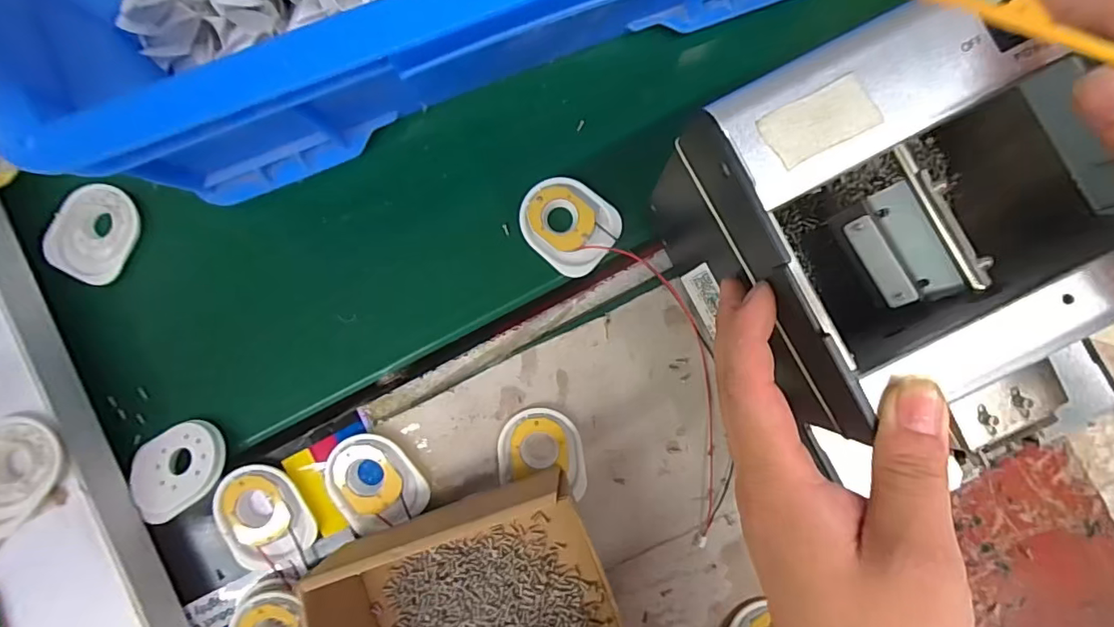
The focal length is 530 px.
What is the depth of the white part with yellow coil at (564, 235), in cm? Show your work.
Edges: (527, 192), (606, 255)
Actual size ≈ 6.0 cm
Size in pixels = √((606 − 527)² + (255 − 192)²) = 101 px
Depth = focal length × actual size / size in pixels = 530 × 6.0 / 101 = 31.5 cm
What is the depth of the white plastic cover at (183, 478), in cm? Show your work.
Edges: (132, 498), (224, 439)
Actual size ≈ 6.3 cm
Size in pixels = √((224 − 132)² + (498 − 439)²) = 109 px
Depth = focal length × actual size / size in pixels = 530 × 6.3 / 109 = 30.6 cm
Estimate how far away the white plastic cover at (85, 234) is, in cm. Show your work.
Edges: (118, 187), (70, 276)
Actual size ≈ 6.1 cm
Size in pixels = √((118 − 70)² + (276 − 187)²) = 101 px
Depth = focal length × actual size / size in pixels = 530 × 6.1 / 101 = 32.0 cm
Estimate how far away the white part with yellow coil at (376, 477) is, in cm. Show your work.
Edges: (345, 439), (401, 523)
Actual size ≈ 5.7 cm
Size in pixels = √((401 − 345)² + (523 − 439)²) = 101 px
Depth = focal length × actual size / size in pixels = 530 × 5.7 / 101 = 29.9 cm
